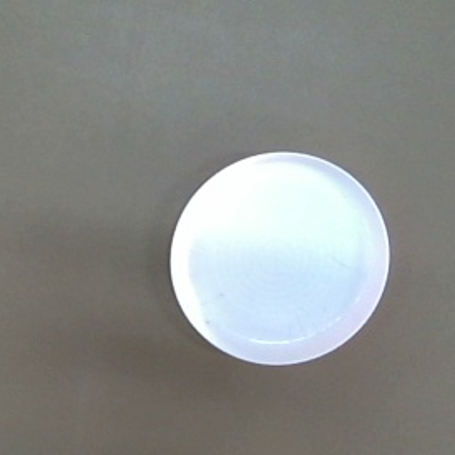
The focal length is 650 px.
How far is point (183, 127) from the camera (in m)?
0.548
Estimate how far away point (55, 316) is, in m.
0.592
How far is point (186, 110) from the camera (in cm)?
54.5
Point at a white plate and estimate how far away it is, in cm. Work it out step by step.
Pixel: (279, 243)
Opposite edges: (171, 259), (387, 259)
Size in pixels = 387 - 171 = 216 px
True size ~ 18.4 cm
Distance from the camera = focal length * true size / size in pixels = 650 * 18.4 / 216 = 55.4 cm
